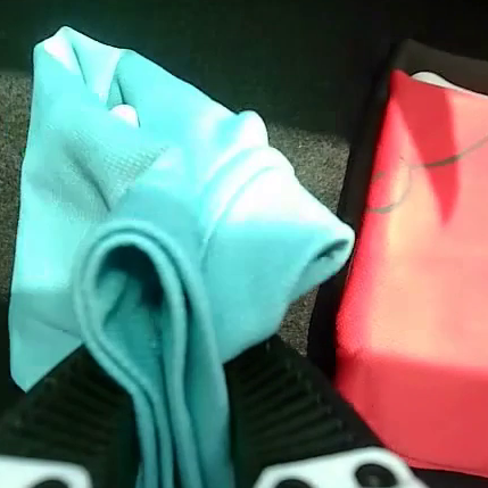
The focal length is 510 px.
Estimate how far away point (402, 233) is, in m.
0.193
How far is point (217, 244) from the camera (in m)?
0.114
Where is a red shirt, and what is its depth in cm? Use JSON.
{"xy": [457, 307], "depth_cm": 19.2}
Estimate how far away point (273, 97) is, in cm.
23.7
